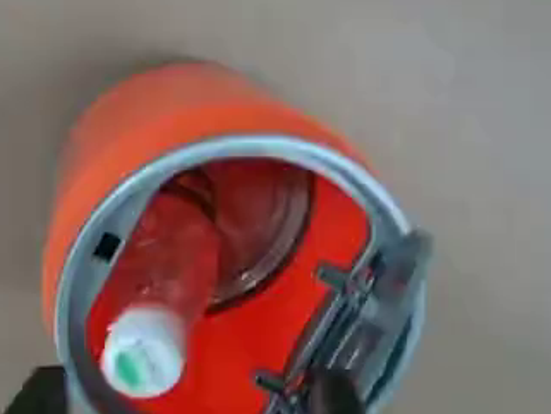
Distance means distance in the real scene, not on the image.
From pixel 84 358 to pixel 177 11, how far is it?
0.858ft

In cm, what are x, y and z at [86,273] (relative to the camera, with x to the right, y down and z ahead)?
(-7.7, 2.7, 26.7)

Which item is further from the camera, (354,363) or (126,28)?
(126,28)

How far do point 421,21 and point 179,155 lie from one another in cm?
30.3

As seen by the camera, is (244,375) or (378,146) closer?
(244,375)

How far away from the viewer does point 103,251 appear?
0.888 ft

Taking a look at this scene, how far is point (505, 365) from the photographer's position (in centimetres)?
59.1

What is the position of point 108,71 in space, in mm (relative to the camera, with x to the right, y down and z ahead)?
(-114, -93, 447)

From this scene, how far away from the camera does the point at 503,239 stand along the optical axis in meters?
0.552

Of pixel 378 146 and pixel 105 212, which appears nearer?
pixel 105 212

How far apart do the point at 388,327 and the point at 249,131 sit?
0.102m

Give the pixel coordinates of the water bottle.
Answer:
(146, 327)

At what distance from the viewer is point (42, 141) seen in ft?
1.471

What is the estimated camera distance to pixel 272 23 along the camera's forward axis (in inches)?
18.33

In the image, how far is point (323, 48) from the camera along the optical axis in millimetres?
481

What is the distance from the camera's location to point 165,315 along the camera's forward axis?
273 millimetres

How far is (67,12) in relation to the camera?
0.429 m

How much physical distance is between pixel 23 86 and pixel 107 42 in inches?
2.52
